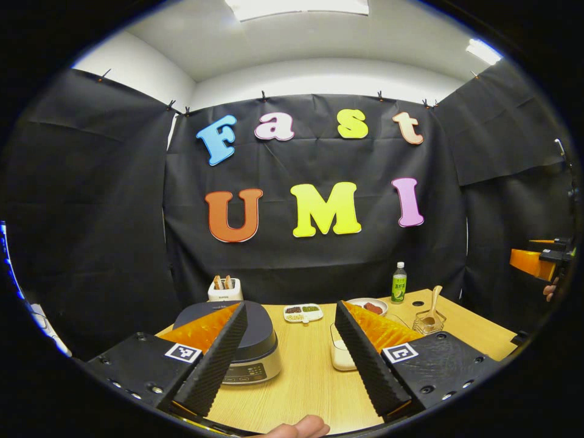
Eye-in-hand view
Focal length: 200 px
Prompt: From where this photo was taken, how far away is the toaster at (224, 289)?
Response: roughly 655 millimetres

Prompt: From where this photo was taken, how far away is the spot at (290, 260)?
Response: roughly 963 millimetres

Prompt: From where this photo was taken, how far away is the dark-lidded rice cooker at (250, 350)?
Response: roughly 256 millimetres

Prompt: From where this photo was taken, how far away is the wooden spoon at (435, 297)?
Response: roughly 428 millimetres

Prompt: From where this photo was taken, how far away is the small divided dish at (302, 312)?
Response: roughly 728 millimetres

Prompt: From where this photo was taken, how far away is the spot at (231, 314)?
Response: roughly 121 millimetres

